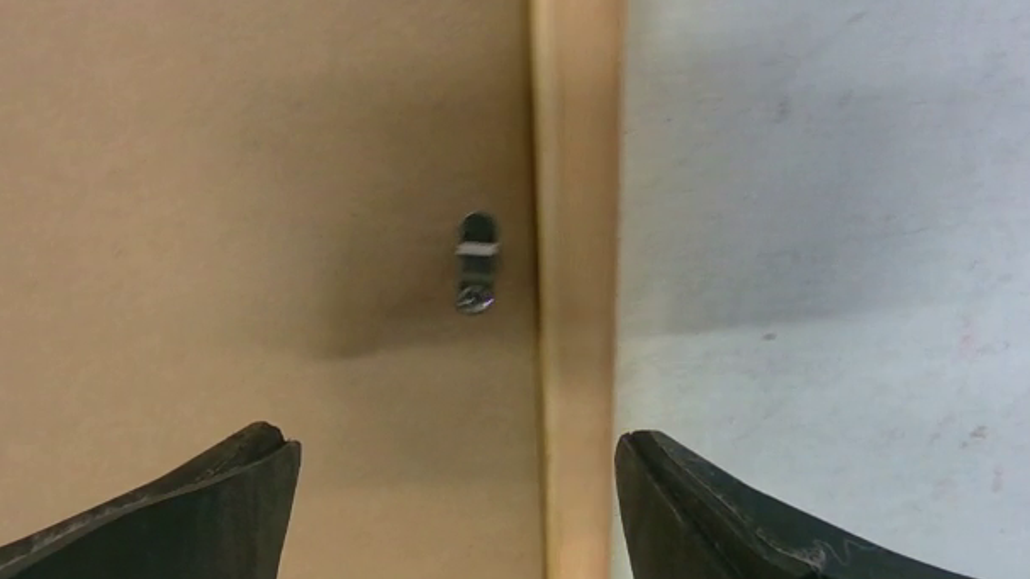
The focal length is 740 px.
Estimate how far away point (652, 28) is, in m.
0.138
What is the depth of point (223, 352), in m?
0.171
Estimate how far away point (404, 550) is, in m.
0.203
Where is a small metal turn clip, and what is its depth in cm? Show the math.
Position in the image: (477, 262)
Edges: (471, 314), (481, 210)
Span in the image = √((481 - 471)² + (314 - 210)²) = 104 px
True span ≈ 2.3 cm
Distance from the camera = focal length × true span / span in the image = 740 × 2.3 / 104 = 16.4 cm
